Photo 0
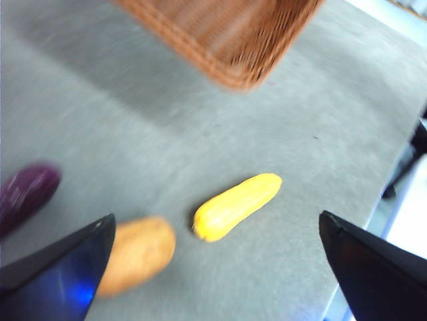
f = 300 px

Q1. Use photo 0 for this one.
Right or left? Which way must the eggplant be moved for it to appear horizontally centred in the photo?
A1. right

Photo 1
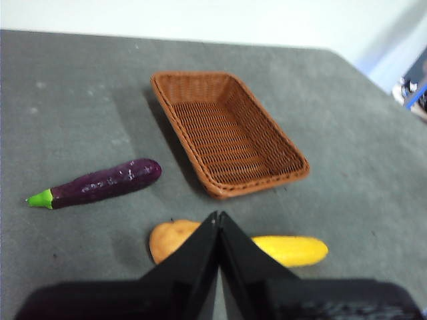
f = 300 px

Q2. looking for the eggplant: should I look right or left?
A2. left

